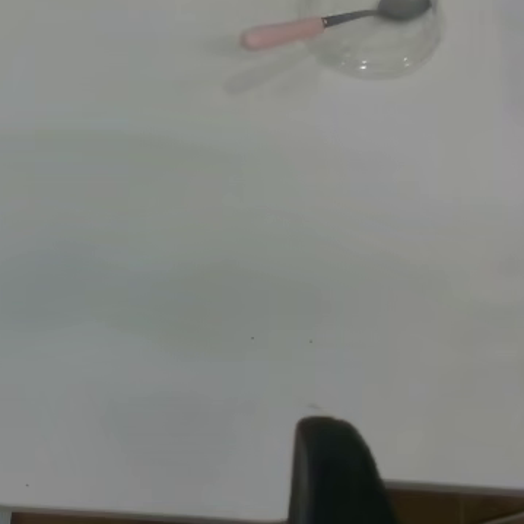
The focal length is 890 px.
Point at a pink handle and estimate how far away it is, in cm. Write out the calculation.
Position in the image: (272, 34)
Endpoints: (241, 42), (322, 25)
Size in the image = √((322 − 241)² + (42 − 25)²) = 83 px
Actual size ≈ 5.4 cm
Depth = focal length × actual size / size in the image = 890 × 5.4 / 83 = 57.9 cm
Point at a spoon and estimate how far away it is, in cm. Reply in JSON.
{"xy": [406, 3], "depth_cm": 57.6}
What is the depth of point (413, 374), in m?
0.477
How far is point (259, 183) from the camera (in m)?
0.525
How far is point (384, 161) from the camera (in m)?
0.531
